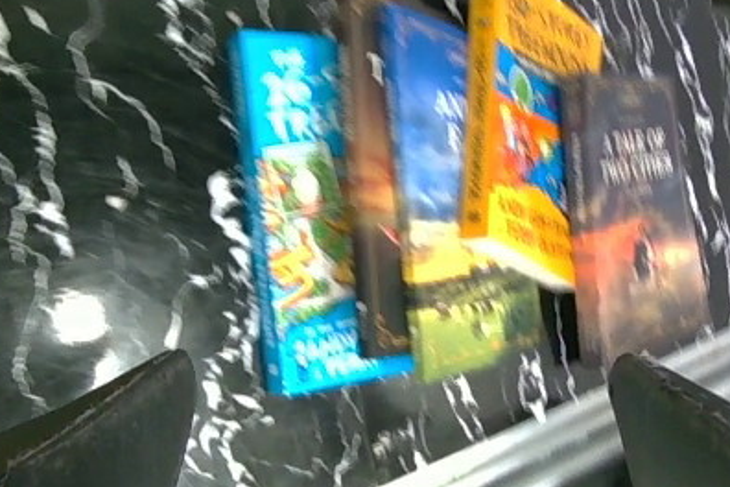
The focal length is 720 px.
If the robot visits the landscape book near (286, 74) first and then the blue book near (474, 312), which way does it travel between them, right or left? right
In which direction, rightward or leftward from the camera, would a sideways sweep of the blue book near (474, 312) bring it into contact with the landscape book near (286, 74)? leftward
